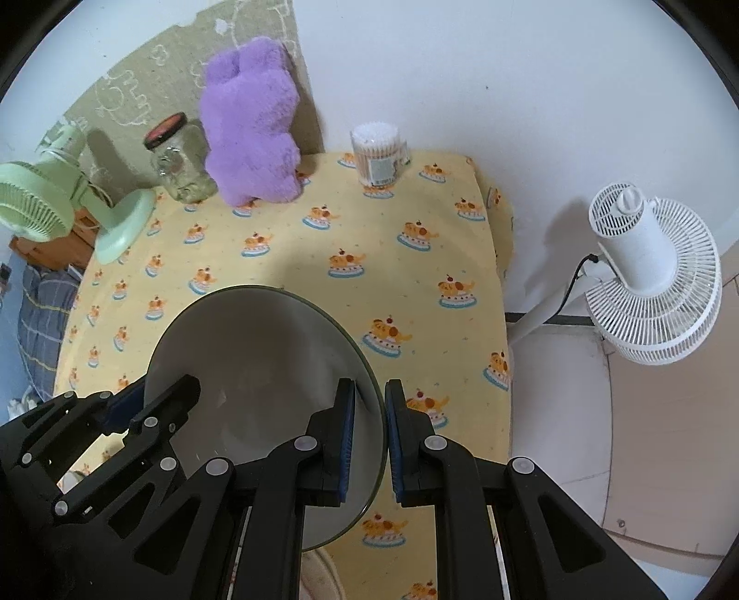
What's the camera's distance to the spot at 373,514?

In this image, the depth of the spot at 373,514 is roughly 20.1 centimeters.

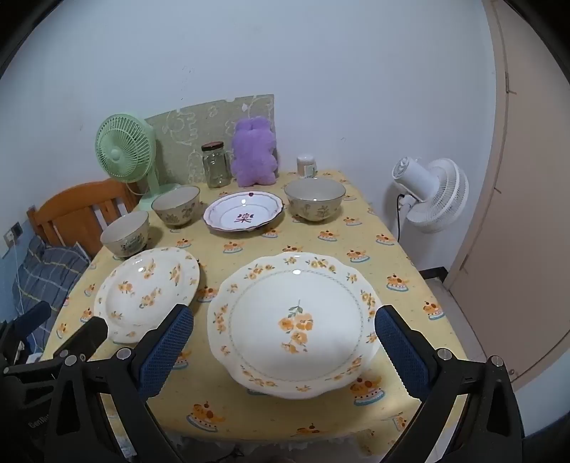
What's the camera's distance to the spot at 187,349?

In this image, the depth of the spot at 187,349 is roughly 24.2 centimeters.

